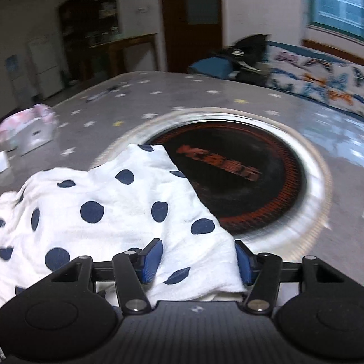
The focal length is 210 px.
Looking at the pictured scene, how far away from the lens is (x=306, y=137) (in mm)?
288

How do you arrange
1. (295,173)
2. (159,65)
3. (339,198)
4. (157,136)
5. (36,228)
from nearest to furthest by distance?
(36,228)
(339,198)
(295,173)
(157,136)
(159,65)

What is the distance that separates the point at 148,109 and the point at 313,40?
236.5 centimetres

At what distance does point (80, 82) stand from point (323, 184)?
15.892ft

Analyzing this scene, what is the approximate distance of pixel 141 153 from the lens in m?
0.213

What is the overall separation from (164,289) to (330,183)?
227 millimetres

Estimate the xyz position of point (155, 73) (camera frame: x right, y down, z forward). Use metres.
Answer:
(-0.096, -0.373, 0.643)

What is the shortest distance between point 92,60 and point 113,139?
4.213 m

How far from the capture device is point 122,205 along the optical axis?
153 millimetres

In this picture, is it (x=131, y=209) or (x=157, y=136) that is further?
(x=157, y=136)

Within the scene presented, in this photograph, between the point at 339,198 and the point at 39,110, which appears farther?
the point at 39,110

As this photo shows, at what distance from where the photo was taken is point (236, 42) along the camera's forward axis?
1.655 m

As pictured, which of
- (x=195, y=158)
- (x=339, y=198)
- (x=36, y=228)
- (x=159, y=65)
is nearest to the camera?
(x=36, y=228)

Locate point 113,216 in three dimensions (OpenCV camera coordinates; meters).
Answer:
(-0.050, 0.024, 0.145)

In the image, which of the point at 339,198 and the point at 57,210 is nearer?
the point at 57,210

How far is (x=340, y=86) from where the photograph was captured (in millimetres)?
1160

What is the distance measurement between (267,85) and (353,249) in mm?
1545

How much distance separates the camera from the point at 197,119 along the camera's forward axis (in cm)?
35.1

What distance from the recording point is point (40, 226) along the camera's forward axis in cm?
12.5

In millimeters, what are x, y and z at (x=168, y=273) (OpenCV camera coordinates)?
(-9, 58, 123)

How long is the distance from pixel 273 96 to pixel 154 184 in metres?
0.392

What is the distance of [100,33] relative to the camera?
2.819 meters

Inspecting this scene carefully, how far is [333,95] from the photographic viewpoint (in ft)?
3.936
